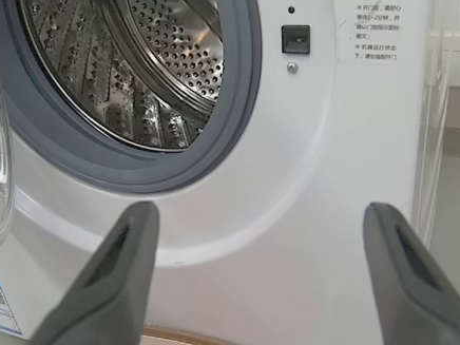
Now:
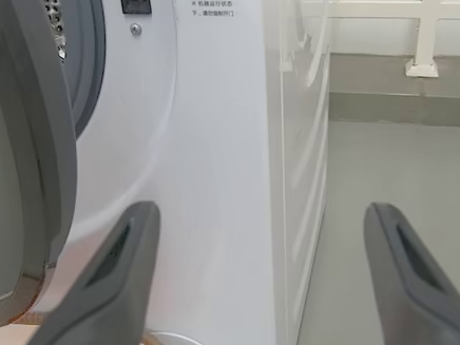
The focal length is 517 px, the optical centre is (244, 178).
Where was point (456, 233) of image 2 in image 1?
out of view
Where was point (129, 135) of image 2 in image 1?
[271, 165]
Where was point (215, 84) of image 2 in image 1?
[368, 123]
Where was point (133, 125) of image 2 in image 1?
[276, 156]
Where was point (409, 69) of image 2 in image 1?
out of view
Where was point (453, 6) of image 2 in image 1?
out of view
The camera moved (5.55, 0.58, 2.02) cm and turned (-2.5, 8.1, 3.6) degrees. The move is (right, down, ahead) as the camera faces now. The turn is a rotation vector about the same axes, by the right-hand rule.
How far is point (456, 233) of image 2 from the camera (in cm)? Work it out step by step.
Same point in image 1: out of view, so can't triangulate
Estimated depth ~ 87.8 cm
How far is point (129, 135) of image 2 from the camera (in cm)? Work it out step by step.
Same point in image 1: (271, 165)
Lens distortion: small
Without the rotation = (271, 165) rotated by (2.5, -8.1, -3.6) degrees = (196, 143)
Shift in x = 196 - 129 = 67 px
Pixels from centre = 196 - 244 = -48 px
Depth = (focal length * move right - pixels from centre * move ahead) / shift = (517 * 5.55 - (-48) * 2.02) / 67 = (2869.35 - (-96.96)) / 67 = 2966.31 / 67 = 44.3 cm
